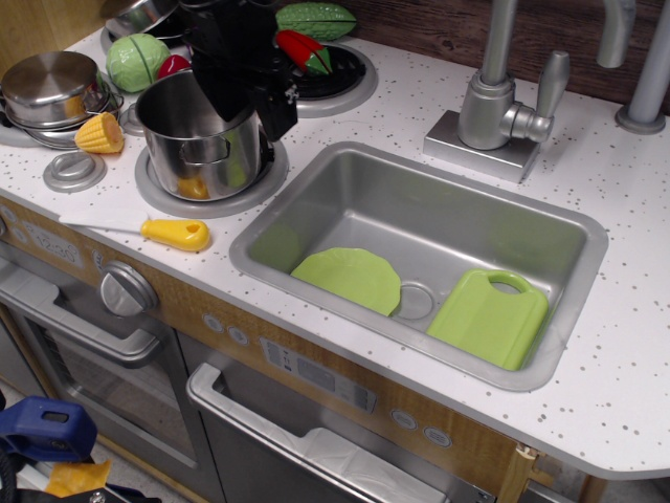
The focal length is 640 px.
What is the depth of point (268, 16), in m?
0.431
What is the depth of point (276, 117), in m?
0.442
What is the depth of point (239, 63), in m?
0.423
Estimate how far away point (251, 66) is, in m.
0.418
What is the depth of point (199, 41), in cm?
45.0
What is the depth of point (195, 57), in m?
0.465
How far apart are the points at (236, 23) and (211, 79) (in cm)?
6.5
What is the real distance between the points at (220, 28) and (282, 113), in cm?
7.5
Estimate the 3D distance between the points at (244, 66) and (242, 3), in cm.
3.9
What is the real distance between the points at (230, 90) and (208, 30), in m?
0.073
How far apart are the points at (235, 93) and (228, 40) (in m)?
0.080
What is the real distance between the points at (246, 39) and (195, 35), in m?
0.054
